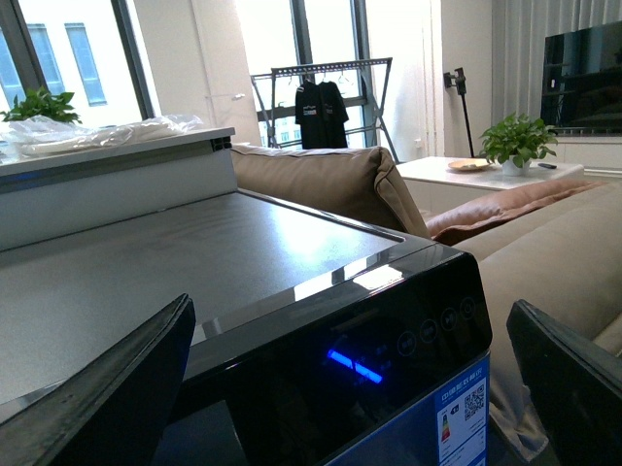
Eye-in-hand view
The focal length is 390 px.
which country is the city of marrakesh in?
morocco
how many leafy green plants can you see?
there are two leafy green plants.
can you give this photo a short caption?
shiny appliance beside a sofa
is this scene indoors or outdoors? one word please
indoors
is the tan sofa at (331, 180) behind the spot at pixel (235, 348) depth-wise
Yes.
